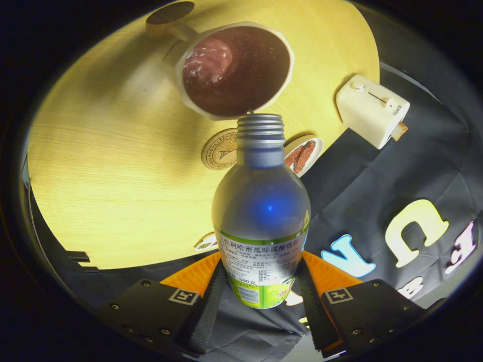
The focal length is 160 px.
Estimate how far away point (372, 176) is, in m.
0.564
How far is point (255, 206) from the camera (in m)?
0.078
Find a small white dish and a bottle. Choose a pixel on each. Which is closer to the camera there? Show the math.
Small white dish: pixel (301, 141), depth ≈ 38.7 cm
Bottle: pixel (260, 200), depth ≈ 7.8 cm
Depths: 7.8 < 38.7
Answer: bottle
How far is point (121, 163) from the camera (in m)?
0.157
